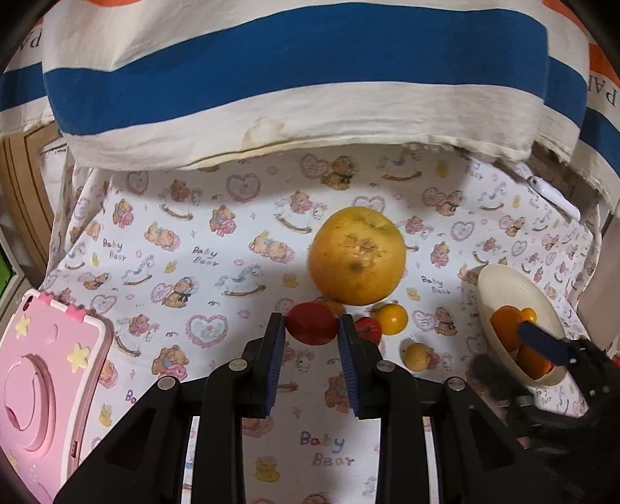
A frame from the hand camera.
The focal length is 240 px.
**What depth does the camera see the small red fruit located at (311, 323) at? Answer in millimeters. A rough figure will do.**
117

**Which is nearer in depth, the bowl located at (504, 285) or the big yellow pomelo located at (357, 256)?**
big yellow pomelo

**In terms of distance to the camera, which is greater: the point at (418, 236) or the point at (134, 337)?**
point at (418, 236)

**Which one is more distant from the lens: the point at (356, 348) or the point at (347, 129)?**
point at (347, 129)

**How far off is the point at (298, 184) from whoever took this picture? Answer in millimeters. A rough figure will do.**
232

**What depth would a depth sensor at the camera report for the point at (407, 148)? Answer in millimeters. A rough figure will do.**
200

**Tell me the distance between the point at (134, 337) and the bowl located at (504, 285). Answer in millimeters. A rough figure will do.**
440

